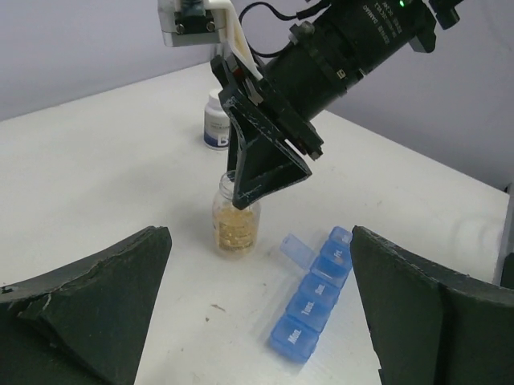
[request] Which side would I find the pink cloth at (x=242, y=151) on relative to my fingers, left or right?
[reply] This image doesn't seem to have a pink cloth in it.
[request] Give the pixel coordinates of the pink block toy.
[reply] I can't answer that: there isn't a pink block toy in the photo.
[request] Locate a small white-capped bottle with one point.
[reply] (x=215, y=120)
